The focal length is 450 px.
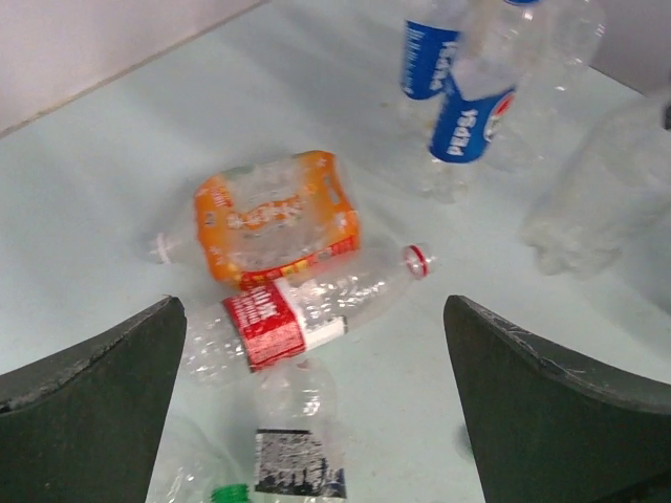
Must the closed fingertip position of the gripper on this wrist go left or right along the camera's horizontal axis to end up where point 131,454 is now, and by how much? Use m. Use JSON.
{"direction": "left", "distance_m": 0.041}

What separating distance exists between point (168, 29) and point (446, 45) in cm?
39.6

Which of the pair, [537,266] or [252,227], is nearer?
[252,227]

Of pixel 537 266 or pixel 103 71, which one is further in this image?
pixel 103 71

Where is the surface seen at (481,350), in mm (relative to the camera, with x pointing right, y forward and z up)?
(35, 109, -24)

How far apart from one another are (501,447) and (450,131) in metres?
0.335

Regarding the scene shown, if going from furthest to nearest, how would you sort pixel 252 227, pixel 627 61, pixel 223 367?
pixel 627 61
pixel 252 227
pixel 223 367

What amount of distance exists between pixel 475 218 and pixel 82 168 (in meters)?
0.434

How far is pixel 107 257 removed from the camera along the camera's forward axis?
43.6cm

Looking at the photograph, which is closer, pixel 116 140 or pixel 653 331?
pixel 653 331

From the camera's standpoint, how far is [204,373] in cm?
34.2

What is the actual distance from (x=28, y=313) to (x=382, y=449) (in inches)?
13.29

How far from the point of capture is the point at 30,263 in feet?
1.409

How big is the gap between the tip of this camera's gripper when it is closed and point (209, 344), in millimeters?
215

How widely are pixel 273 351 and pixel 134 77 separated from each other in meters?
0.437

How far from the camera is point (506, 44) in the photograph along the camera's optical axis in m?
0.324

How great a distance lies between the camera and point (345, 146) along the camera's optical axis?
1.709ft

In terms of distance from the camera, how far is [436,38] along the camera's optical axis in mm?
411

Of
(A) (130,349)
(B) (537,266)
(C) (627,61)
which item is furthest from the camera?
(C) (627,61)

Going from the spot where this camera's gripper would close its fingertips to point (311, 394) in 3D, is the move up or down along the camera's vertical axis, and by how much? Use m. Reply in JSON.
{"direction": "down", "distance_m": 0.085}

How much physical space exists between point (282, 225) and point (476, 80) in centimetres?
19.4

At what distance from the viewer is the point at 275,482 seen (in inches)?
11.58

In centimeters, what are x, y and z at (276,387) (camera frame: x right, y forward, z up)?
(-4.4, 32.9, -10.0)

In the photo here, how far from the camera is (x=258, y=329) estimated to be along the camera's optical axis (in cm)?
34.2

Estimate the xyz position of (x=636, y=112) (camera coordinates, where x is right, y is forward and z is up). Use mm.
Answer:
(161, 246, 74)

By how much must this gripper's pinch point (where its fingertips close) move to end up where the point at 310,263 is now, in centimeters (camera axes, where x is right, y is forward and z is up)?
(-1.3, 24.3, 0.8)

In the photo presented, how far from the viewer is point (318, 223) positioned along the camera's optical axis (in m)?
0.385
